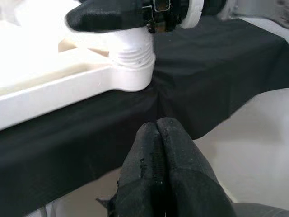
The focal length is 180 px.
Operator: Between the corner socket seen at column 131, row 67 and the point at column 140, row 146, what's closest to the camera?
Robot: The point at column 140, row 146
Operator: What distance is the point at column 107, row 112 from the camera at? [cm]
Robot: About 22.9 cm
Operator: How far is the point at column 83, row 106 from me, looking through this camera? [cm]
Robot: About 23.0 cm
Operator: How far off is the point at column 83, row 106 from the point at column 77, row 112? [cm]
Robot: About 1.2 cm
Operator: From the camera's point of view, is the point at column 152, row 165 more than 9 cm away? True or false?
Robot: False
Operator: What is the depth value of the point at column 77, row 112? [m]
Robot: About 0.223 m
